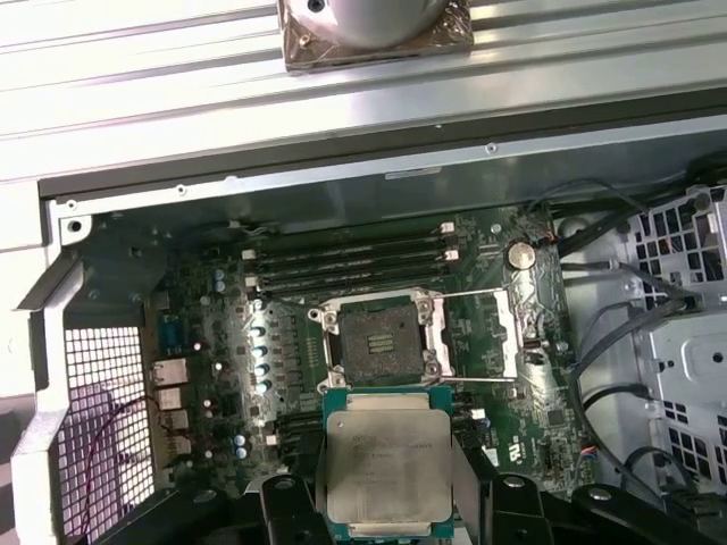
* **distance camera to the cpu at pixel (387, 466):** 6 inches
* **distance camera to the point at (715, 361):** 10 inches
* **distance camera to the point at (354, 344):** 13 inches
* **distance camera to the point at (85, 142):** 8 inches
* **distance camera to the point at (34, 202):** 8 inches
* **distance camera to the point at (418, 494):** 6 inches
